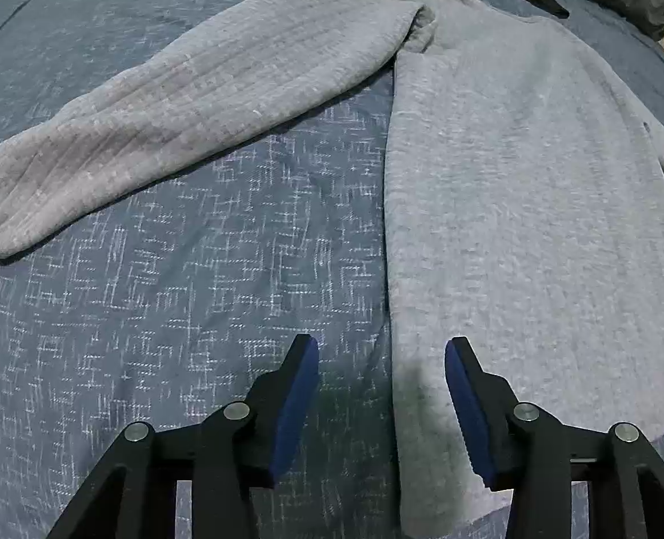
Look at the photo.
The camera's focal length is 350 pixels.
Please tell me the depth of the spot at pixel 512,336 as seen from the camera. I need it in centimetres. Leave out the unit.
20.3
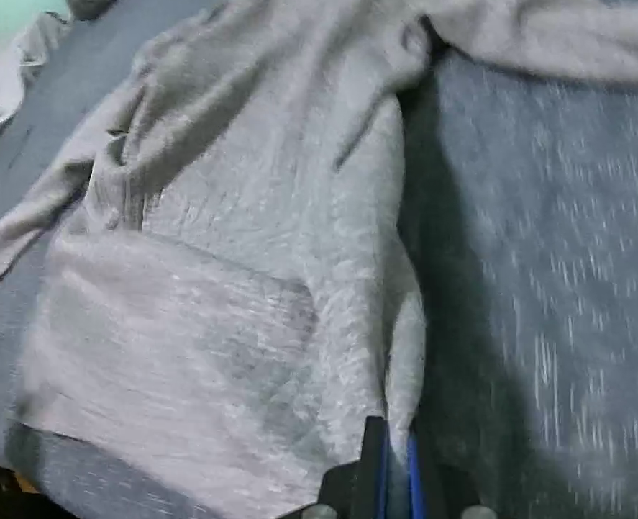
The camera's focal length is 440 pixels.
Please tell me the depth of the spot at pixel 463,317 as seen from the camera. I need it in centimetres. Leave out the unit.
21.6
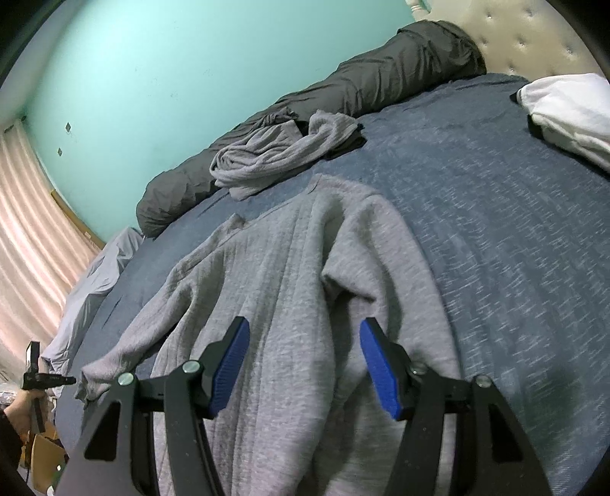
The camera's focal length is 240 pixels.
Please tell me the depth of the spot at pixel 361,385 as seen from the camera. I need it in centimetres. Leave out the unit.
15.6
